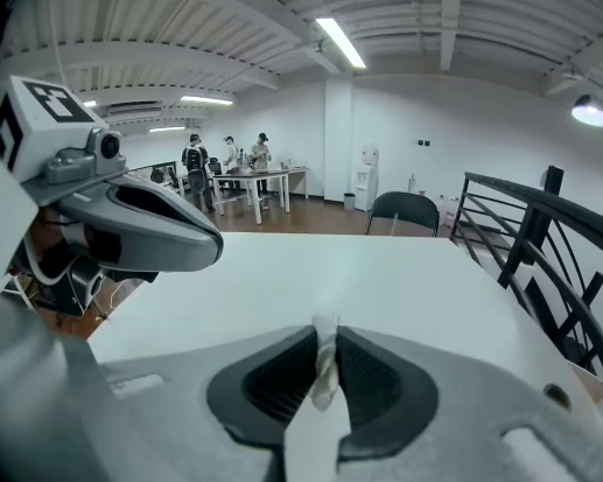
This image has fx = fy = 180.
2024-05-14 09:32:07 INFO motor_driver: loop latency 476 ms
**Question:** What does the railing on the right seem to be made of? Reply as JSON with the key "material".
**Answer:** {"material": "metal"}

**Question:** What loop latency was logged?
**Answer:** The logged loop latency was 476 ms.

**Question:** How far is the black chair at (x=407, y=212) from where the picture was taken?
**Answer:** Estimated at 1.02 m.

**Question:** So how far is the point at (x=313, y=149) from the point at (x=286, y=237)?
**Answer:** About 3.75 m, straight-line.

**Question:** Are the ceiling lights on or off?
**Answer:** The ceiling lights are on.

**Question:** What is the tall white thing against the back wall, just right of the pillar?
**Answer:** It looks like a water dispenser.

